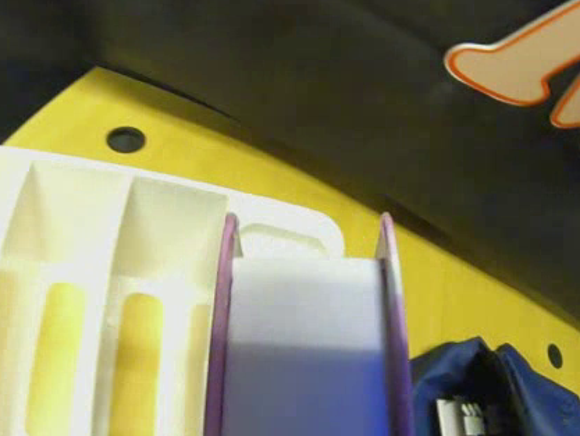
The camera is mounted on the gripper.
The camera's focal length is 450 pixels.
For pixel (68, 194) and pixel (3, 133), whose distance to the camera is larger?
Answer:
Pixel (3, 133).
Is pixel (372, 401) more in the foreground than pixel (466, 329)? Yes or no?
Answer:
Yes.
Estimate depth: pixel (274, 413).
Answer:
Approx. 0.075 meters.
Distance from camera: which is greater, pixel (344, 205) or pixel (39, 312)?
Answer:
Pixel (344, 205).
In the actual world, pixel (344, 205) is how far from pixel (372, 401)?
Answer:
Approx. 0.580 meters.
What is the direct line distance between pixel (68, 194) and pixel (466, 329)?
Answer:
Approx. 0.575 meters.
